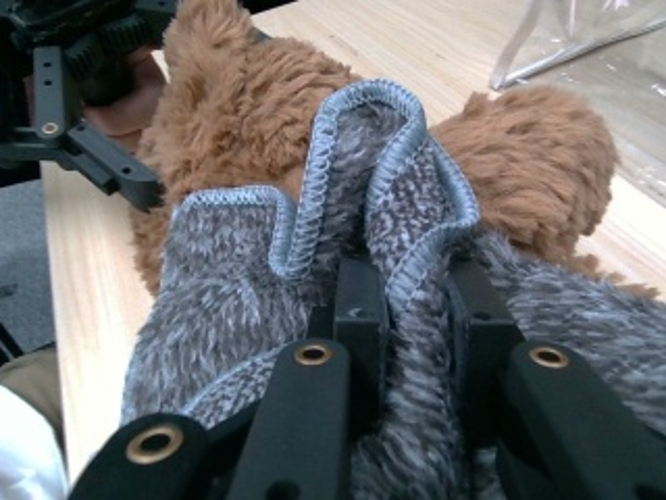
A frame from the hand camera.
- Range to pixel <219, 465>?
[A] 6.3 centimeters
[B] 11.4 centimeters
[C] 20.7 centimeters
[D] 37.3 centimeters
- [A]
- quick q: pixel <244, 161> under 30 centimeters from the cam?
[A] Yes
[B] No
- [A]
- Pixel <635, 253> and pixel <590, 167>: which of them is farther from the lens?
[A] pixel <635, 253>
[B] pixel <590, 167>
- [A]
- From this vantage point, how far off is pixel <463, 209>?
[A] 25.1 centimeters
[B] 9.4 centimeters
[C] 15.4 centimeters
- [B]
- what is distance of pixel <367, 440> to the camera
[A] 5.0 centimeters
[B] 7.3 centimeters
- [B]
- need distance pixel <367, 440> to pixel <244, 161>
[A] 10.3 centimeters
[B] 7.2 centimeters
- [A]
